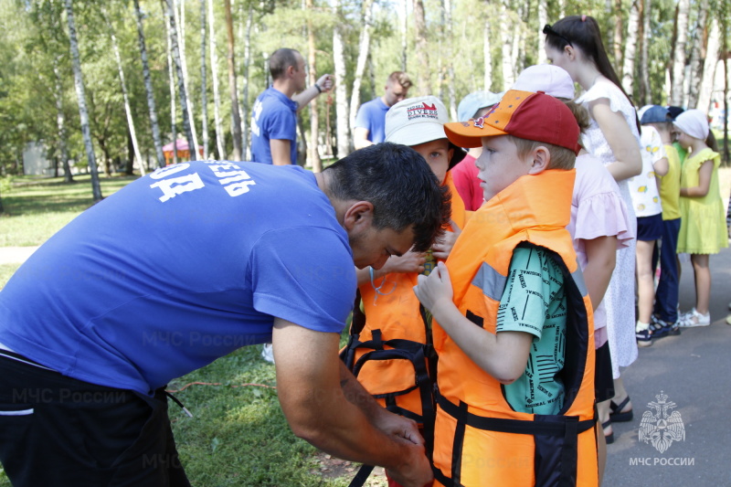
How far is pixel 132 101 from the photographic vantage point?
39.8m

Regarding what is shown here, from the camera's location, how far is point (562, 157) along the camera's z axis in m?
1.99

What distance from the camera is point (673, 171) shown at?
18.1ft

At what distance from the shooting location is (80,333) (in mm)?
1568

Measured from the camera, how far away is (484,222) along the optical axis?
1883 millimetres

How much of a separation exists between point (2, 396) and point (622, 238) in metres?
2.44

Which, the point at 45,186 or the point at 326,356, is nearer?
the point at 326,356

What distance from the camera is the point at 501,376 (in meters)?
1.75

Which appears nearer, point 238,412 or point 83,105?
point 238,412

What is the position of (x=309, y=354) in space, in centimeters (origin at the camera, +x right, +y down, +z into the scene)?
(-14, 28, 153)

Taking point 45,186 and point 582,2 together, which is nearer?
point 582,2

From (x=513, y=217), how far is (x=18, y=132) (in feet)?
113

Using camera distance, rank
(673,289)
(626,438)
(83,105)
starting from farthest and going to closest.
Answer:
(83,105)
(673,289)
(626,438)

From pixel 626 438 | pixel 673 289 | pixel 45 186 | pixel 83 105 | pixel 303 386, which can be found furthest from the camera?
pixel 45 186

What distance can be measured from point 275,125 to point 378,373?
9.97ft

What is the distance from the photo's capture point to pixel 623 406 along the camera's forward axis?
3.79 metres

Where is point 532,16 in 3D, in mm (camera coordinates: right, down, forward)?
(6759, -9185, 24859)

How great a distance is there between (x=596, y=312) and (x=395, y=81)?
410cm

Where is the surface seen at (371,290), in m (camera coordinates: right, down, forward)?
(0.02, 0.18, 2.34)

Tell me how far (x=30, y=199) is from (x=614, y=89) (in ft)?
79.4

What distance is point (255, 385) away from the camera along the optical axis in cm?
441

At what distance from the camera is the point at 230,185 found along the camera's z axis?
1.66 metres

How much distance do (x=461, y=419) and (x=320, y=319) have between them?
0.64 meters
